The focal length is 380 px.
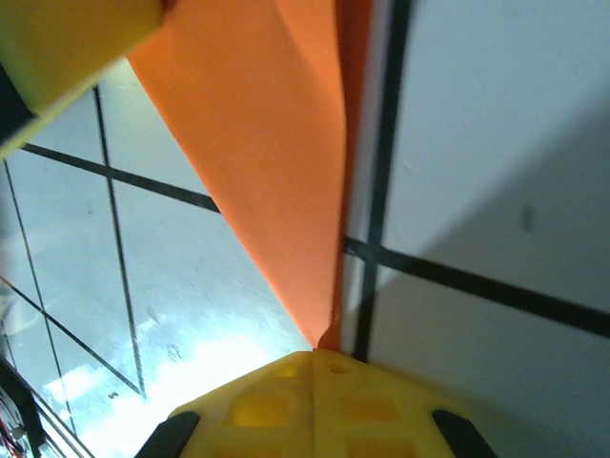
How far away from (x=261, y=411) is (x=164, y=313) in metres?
0.074

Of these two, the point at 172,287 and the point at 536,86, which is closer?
the point at 536,86

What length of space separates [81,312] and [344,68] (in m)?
0.177

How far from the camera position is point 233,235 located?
10.0cm

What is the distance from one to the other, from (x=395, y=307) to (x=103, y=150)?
0.358ft

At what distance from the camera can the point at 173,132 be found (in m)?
0.099

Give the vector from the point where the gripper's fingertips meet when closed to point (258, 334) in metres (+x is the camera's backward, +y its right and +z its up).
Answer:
(-0.012, -0.015, 0.006)

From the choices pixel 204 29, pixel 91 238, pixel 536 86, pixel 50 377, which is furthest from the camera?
pixel 50 377

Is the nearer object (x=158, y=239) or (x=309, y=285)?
(x=309, y=285)

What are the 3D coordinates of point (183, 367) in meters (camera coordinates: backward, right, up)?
(-0.137, -0.044, -0.049)

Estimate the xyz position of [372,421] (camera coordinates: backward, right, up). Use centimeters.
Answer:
(-7.1, 1.3, -3.6)

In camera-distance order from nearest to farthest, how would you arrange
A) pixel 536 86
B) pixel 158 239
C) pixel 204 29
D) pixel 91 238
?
pixel 536 86, pixel 204 29, pixel 158 239, pixel 91 238

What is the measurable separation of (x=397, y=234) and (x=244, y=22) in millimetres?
52

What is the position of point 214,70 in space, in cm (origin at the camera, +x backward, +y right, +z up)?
(-8.4, -2.0, 3.6)

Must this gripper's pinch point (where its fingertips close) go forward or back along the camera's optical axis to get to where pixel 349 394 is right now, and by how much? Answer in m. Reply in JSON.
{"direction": "back", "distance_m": 0.023}

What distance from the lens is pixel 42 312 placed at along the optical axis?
22.1 centimetres

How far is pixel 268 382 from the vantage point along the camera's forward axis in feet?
0.246

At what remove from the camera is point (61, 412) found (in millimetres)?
262

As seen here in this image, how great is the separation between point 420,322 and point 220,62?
0.228 feet

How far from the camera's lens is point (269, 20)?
7.3cm

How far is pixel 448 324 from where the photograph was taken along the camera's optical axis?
0.232 ft

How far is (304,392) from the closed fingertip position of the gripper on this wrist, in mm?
23

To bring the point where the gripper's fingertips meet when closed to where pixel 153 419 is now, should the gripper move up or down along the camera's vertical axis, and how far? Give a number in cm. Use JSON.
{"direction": "down", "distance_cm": 4.9}

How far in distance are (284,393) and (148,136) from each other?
0.081 meters

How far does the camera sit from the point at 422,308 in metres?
0.073

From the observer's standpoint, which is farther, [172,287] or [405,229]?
[172,287]

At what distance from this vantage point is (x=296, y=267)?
88 millimetres
